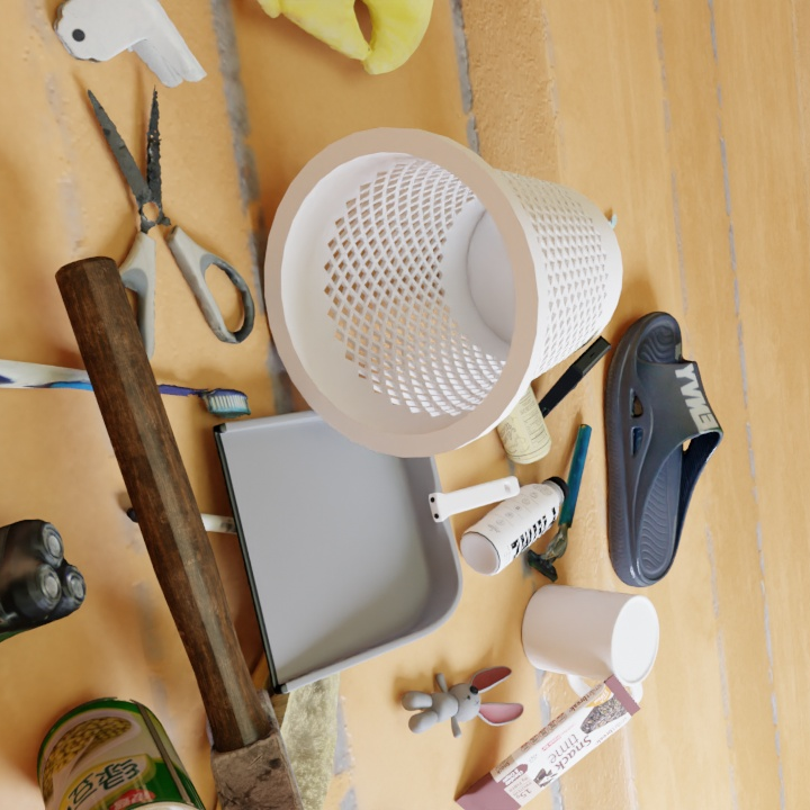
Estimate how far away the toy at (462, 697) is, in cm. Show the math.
Opposite edges: (400, 701), (511, 672)
Real size parallel to the image plane ~ 8.7 cm
Apparent size = sqrt((511 - 400)**2 + (701 - 672)**2) = 115 px
Focal length ~ 1030 px
Distance from the camera = focal length * real size / apparent size = 1030 * 8.7 / 115 = 77.9 cm
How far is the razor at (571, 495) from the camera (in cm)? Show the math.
Opposite edges: (587, 424), (540, 574)
Real size parallel to the image plane ~ 13.7 cm
Apparent size = sqrt((587 - 540)**2 + (574 - 424)**2) = 157 px
Distance from the camera = focal length * real size / apparent size = 1030 * 13.7 / 157 = 89.9 cm
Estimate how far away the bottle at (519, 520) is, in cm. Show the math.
Opposite edges: (467, 565), (565, 483)
Real size parallel to the image plane ~ 10.4 cm
Apparent size = sqrt((565 - 467)**2 + (565 - 483)**2) = 128 px
Distance from the camera = focal length * real size / apparent size = 1030 * 10.4 / 128 = 83.7 cm
